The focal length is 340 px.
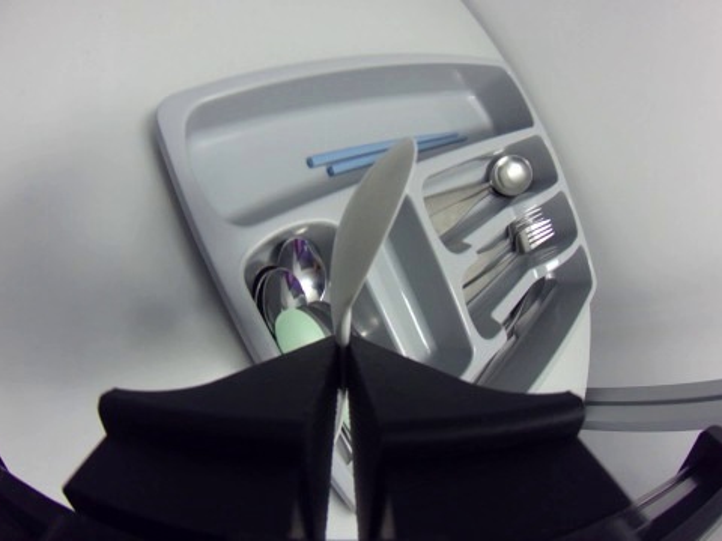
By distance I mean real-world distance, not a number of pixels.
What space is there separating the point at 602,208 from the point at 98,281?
672 mm

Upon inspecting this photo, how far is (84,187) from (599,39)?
628 millimetres

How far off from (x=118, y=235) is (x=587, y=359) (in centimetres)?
58.1

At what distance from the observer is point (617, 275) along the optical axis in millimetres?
524

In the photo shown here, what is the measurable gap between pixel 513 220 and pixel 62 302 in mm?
355

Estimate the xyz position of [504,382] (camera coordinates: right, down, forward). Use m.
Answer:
(0.123, 0.097, 0.264)

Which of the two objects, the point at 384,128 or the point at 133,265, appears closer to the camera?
the point at 133,265

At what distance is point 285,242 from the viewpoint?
171mm

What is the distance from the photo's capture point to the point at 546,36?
0.390m

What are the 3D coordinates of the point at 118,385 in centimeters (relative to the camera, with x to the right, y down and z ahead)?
(-12.3, 6.1, 13.5)

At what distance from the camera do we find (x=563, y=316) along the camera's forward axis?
1.030 ft

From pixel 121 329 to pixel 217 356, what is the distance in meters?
0.054

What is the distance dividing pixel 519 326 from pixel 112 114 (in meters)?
0.378

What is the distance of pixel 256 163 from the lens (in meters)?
0.195

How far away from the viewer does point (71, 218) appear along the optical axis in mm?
130

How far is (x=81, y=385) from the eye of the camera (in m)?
0.123

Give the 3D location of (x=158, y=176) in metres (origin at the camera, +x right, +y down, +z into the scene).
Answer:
(-0.112, -0.051, 0.161)

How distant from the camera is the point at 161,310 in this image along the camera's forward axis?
155mm

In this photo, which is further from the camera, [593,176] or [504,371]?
[593,176]

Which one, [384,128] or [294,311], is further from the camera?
[384,128]

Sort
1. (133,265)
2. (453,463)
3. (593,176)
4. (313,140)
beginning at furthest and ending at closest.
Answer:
(593,176)
(313,140)
(133,265)
(453,463)

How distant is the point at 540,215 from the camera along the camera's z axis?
0.342 meters

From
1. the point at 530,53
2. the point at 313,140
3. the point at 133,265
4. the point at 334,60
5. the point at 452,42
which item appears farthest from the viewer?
the point at 530,53
